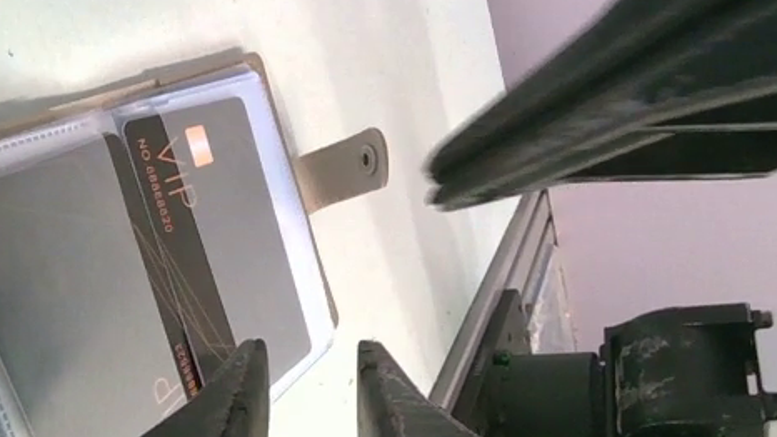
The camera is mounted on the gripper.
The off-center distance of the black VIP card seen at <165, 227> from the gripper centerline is 3.8 cm left.
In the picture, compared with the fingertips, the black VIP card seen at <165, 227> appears higher.
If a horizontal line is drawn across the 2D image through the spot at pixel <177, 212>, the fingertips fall below it.
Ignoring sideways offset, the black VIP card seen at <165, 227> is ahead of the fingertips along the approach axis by 4.5 cm.
